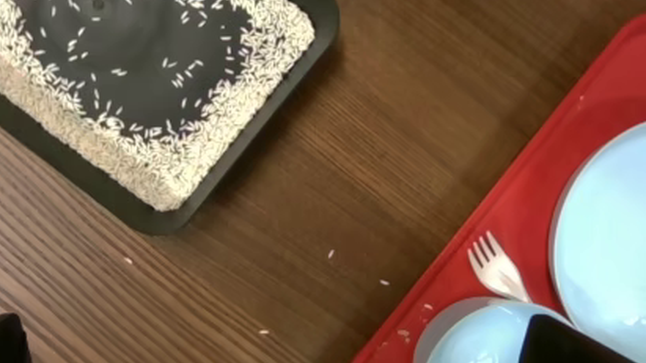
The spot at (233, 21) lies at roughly 13.1 inches from the camera.
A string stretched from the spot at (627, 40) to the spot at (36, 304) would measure 18.0 inches.
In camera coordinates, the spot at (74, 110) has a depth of 12.6 inches.
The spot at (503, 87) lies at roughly 14.7 inches from the camera.
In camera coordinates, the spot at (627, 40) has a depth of 15.1 inches.
